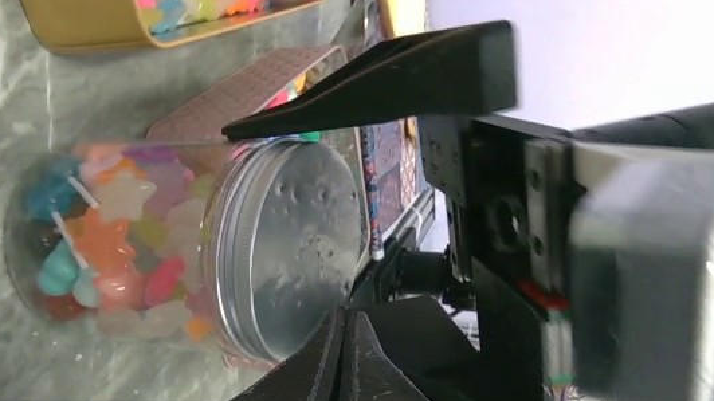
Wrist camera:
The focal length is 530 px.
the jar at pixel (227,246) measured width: 74 millimeters
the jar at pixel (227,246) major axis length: 139 millimeters
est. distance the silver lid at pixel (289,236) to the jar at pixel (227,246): 24 millimeters
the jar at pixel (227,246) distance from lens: 169 millimeters
